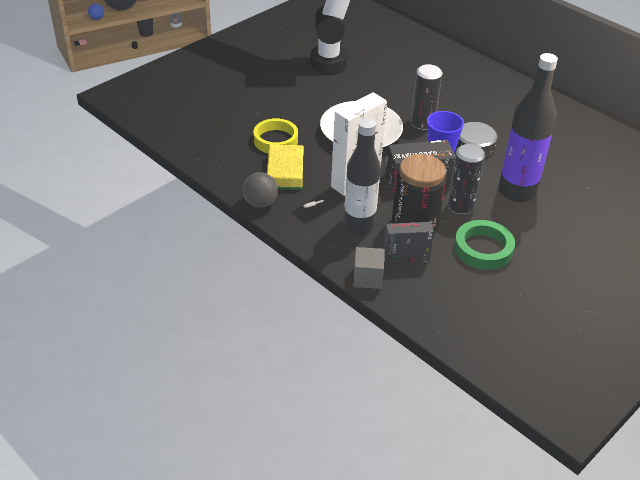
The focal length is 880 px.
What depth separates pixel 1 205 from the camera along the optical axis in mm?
2664

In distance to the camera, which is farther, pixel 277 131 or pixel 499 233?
pixel 277 131

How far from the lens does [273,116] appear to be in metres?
1.905

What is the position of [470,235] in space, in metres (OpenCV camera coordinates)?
(0.281, -0.008, 1.639)

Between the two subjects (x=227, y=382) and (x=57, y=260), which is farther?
(x=57, y=260)

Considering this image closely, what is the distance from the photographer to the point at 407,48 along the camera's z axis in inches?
83.77

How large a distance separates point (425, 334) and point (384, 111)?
44.8cm

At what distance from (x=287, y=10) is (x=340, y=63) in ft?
1.041

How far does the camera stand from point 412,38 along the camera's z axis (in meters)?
2.163

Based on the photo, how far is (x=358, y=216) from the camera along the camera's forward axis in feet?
5.280

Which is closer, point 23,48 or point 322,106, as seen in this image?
point 322,106

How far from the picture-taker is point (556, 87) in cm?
202.2

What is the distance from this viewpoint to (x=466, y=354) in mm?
1434

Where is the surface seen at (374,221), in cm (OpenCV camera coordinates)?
(10.2, -3.5, 164.0)

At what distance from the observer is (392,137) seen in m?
1.835

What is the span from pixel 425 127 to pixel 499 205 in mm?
270

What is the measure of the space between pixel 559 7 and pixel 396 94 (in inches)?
15.68
